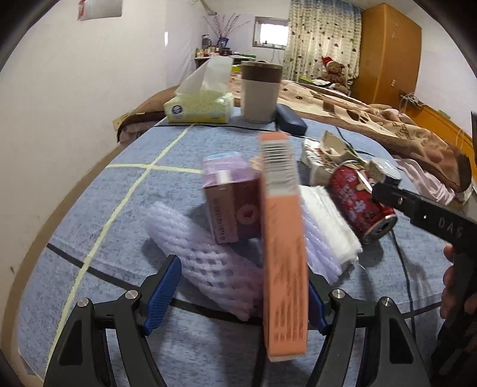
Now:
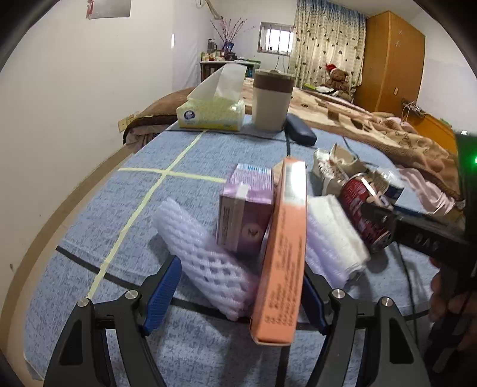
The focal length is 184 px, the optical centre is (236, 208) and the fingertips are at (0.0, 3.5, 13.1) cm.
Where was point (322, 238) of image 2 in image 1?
[314, 227]
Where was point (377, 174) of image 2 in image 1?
[372, 164]
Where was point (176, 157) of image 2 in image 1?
[161, 152]
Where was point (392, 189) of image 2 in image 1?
[389, 179]
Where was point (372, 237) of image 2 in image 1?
[364, 227]
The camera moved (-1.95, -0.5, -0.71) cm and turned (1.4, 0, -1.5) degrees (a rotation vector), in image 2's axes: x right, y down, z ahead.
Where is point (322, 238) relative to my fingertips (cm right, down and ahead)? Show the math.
Match in image 1: (314, 227)
Lens distortion: too large to triangulate
Estimated depth: about 15.0 cm
Right of the camera: about 7.7 cm
Down from the camera: about 2.6 cm
From the fingertips = (right, down, depth) - fingertips = (7.7, 2.6, 15.0) - (0.0, 3.5, 13.1) = (7.7, -0.9, 1.9) cm
Between the fingers? no
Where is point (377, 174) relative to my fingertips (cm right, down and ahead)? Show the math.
Match in image 1: (372, 164)
Lens distortion: too large to triangulate
Estimated depth: about 18.2 cm
Right of the camera: about 18.1 cm
Down from the camera: about -4.5 cm
From the fingertips = (right, down, depth) - fingertips = (18.1, -4.5, 18.2) - (0.0, 3.5, 13.1) = (18.1, -8.0, 5.1) cm
Between the fingers? no
